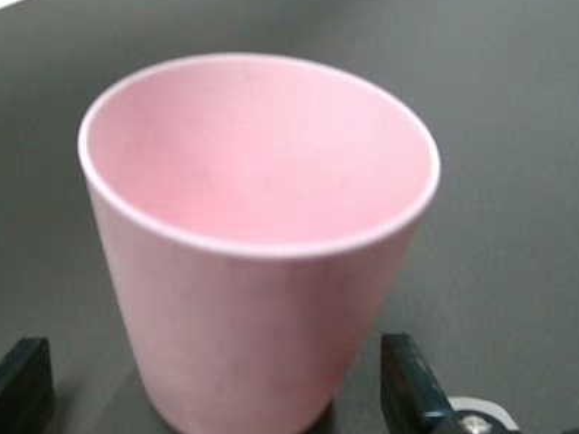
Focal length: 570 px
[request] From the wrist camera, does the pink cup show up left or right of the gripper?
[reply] Right
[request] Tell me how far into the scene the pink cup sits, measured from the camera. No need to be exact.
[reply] 0.16 m
